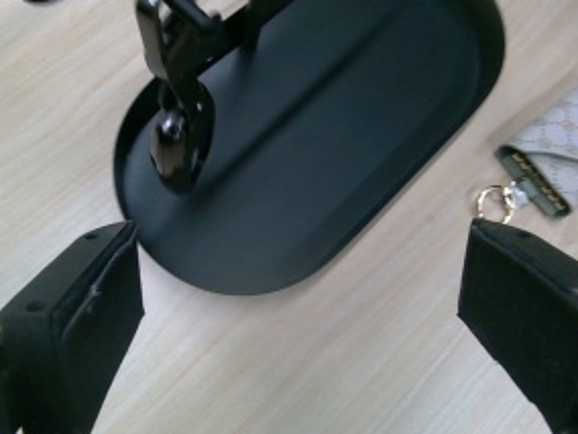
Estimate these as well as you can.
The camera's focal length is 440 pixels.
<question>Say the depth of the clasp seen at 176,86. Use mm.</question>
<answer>178 mm</answer>
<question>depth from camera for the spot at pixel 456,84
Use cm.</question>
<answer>33.0 cm</answer>
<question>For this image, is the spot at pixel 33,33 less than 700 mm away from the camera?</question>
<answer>yes</answer>
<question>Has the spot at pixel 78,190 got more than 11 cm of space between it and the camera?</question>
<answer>yes</answer>
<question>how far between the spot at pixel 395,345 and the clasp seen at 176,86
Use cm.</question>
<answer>20.6 cm</answer>
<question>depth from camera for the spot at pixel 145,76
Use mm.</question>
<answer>290 mm</answer>
